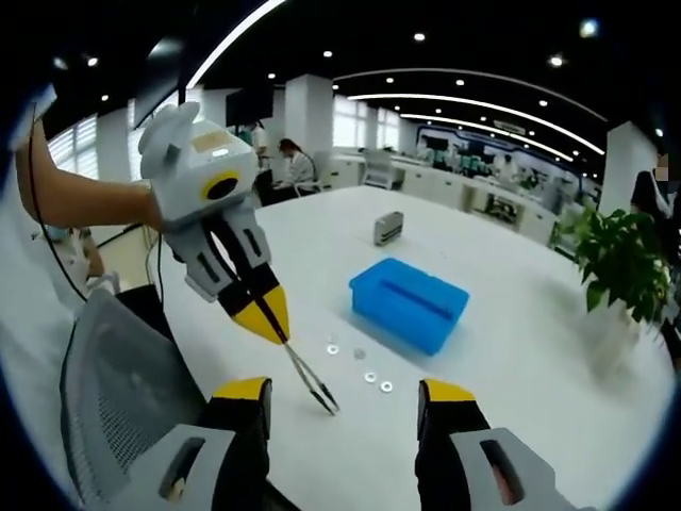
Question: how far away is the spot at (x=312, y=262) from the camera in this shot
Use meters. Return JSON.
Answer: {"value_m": 0.493}

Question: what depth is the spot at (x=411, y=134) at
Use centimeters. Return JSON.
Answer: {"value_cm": 537.5}

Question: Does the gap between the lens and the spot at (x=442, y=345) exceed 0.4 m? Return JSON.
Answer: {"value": false}

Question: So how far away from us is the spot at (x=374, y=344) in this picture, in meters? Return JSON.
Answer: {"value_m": 0.311}

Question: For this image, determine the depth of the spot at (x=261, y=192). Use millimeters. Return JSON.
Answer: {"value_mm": 2407}

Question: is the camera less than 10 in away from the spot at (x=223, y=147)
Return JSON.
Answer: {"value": true}

